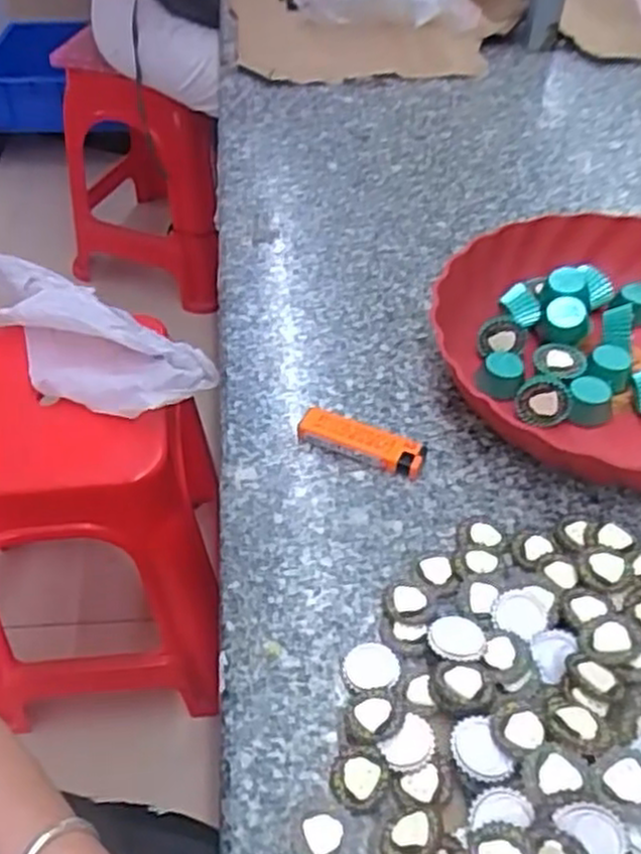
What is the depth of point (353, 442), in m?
0.48
